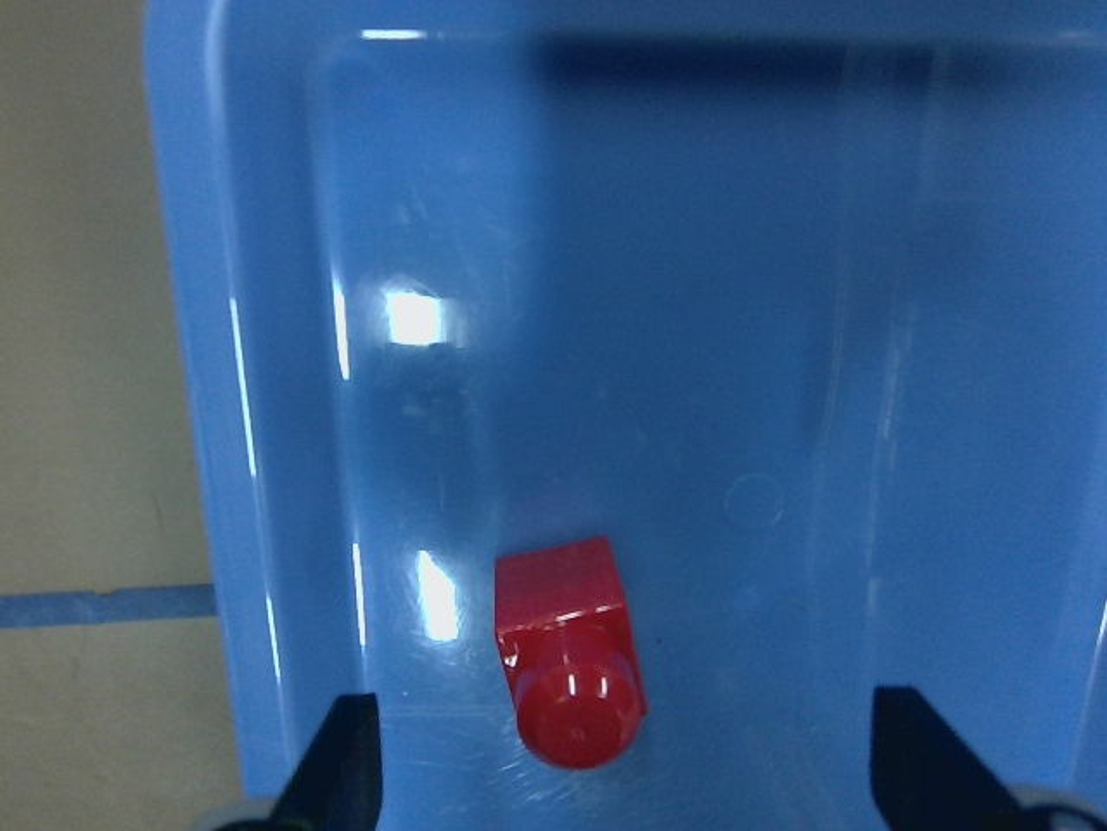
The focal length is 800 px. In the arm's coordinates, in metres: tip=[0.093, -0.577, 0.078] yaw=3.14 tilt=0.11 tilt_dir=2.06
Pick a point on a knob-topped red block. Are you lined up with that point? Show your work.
Knob-topped red block: pixel (563, 618)
Spot straight below the gripper: (613, 677)
Offset right in the image: about -0.010 m
Offset up in the image: about 0.008 m
Image right, in the arm's axes = (cos(yaw), sin(yaw)) = (cos(3.14), sin(3.14)) = (-1.000, 0.002)
Image up, in the arm's axes = (-sin(yaw), cos(yaw)) = (-0.002, -1.000)
Move = offset right * image right + offset up * image up = -0.010 * (-1.000, 0.002) + 0.008 * (-0.002, -1.000) = (0.010, -0.008) m
New position = tip + move = (0.093, -0.577) + (0.010, -0.008) = (0.103, -0.585) m
Distance to move = sqrt(0.010^2 + (-0.008)^2) = 0.013 m
Lined up (within 0.02 m)? 0.013 < 0.02, so yes
